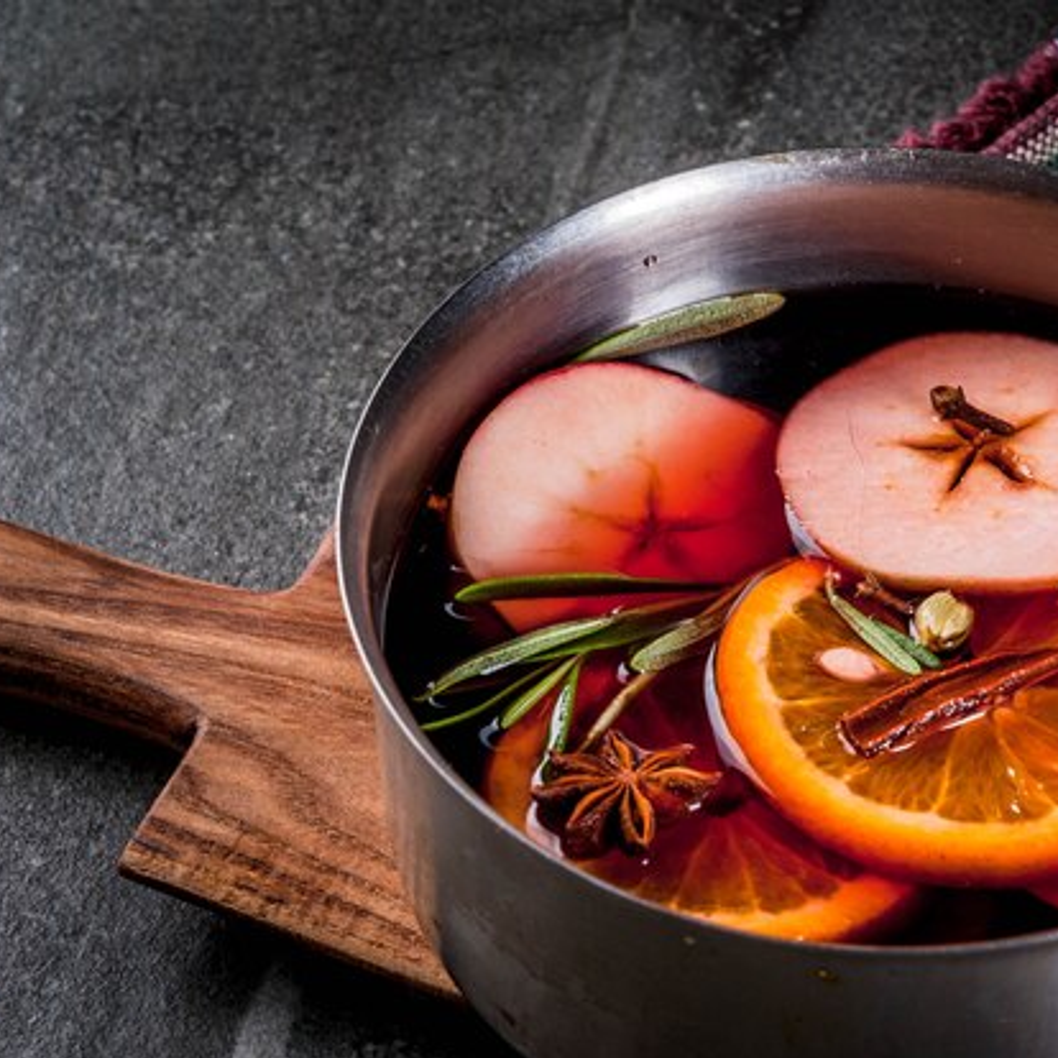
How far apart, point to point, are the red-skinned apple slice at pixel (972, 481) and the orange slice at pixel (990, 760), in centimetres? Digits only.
5.9

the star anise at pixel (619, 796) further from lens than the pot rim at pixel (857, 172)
no

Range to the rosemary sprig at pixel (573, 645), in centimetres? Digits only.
51.9

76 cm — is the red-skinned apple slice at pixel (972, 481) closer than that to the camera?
yes

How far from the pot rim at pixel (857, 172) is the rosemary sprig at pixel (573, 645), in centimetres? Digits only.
10.2

